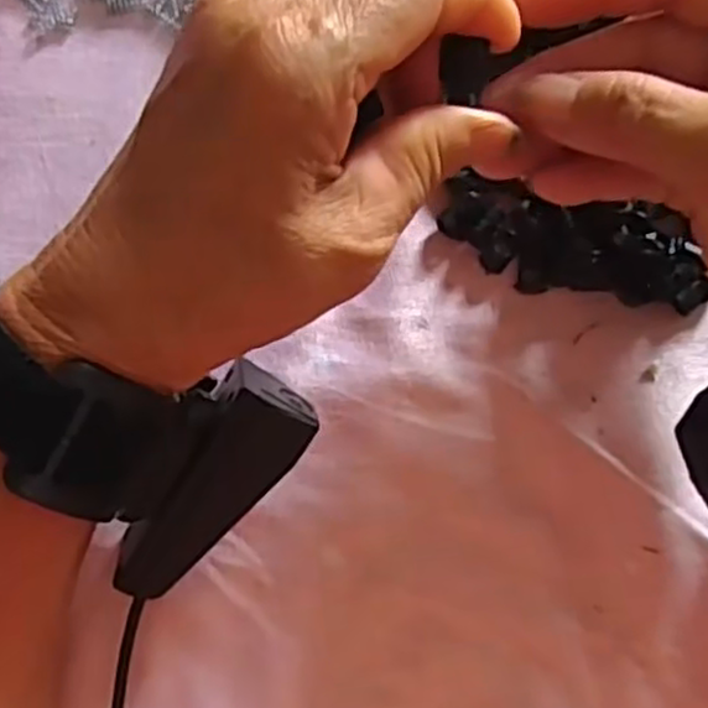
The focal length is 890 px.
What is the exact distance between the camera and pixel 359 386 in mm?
284

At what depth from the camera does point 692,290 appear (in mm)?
287

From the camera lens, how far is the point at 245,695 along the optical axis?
0.28 metres

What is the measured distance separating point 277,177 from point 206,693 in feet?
0.55

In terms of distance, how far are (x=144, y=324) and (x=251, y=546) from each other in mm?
104

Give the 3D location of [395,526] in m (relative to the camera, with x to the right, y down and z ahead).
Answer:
(0.013, 0.054, 0.282)

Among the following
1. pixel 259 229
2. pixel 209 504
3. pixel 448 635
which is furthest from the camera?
pixel 448 635

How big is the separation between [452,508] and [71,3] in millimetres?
213

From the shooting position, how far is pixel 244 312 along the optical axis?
0.691 feet

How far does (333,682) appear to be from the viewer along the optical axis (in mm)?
275

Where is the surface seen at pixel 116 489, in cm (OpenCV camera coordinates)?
(-6.0, 3.4, 22.3)

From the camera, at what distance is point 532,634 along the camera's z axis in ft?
0.91

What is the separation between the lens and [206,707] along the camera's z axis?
0.28 m

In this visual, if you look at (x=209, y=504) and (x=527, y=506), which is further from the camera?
(x=527, y=506)

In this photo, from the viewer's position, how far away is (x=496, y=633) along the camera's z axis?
0.28m

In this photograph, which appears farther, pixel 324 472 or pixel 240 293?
pixel 324 472

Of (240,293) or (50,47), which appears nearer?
(240,293)

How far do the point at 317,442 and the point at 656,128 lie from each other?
0.445 feet

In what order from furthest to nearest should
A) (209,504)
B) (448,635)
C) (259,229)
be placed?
(448,635) > (209,504) > (259,229)

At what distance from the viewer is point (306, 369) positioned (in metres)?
0.28

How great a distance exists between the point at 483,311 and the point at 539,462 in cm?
5.1

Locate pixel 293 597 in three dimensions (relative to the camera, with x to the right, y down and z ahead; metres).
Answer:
(-0.019, 0.076, 0.278)

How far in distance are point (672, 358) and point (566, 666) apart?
0.10 meters
